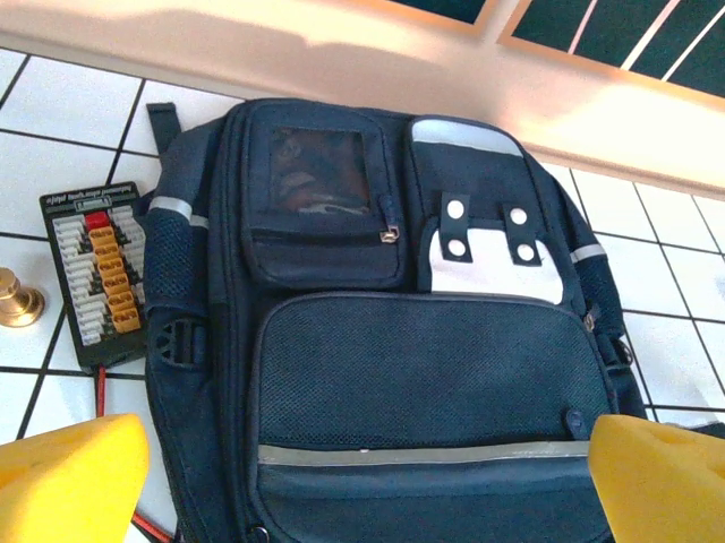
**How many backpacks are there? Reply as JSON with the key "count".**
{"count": 1}

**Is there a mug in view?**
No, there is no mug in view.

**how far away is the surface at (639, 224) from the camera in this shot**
21.6 inches

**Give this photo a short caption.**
Dark blue backpack on white tiles

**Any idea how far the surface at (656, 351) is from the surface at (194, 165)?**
18.4 inches

